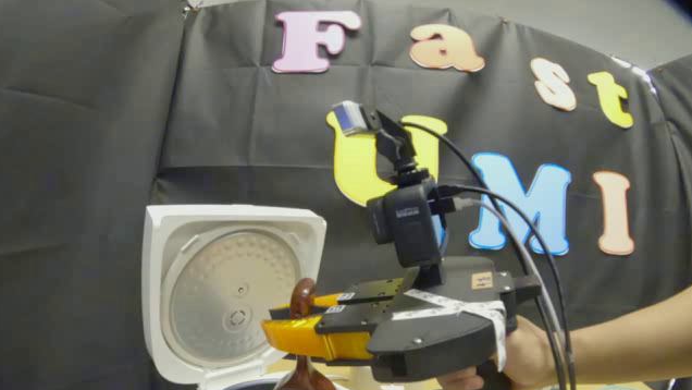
Q1. Compute the depth of the surface at (207, 314) in camera coordinates.
A1. Approximately 359 mm.

Q2. From where this photo was taken, how far away is the surface at (251, 112)?
A2. Approximately 1009 mm.

Q3. Which of these two is further from the camera: the surface at (360, 380), the surface at (242, 312)?
A3. The surface at (360, 380).

Q4. What distance is the surface at (522, 84) from the camera at?
A4. Approximately 1060 mm.

